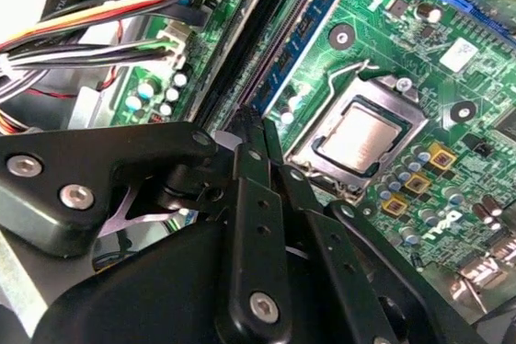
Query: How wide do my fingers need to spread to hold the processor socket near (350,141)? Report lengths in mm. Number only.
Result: 59
